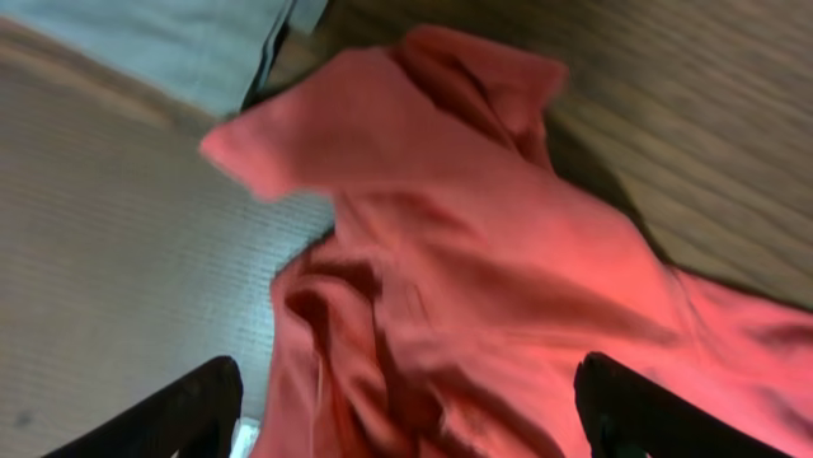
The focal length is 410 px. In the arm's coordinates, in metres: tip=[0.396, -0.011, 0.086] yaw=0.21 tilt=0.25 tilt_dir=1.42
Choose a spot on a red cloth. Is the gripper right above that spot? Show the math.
Red cloth: at (480, 275)
Where the gripper would land: (389, 266)
Offset right in the image: about 0.037 m
Offset up in the image: about -0.002 m
Image right, in the arm's axes = (cos(yaw), sin(yaw)) = (cos(0.21), sin(0.21)) = (0.978, 0.208)
Image up, in the arm's axes = (-sin(yaw), cos(yaw)) = (-0.208, 0.978)
Move = offset right * image right + offset up * image up = 0.037 * (0.978, 0.208) + (-0.002) * (-0.208, 0.978) = (0.037, 0.006) m
New position = tip + move = (0.396, -0.011) + (0.037, 0.006) = (0.433, -0.005) m
Length of the move = sqrt(0.037^2 + 0.006^2) = 0.037 m
Lined up (within 0.02 m)? 0.037 >= 0.02, so no
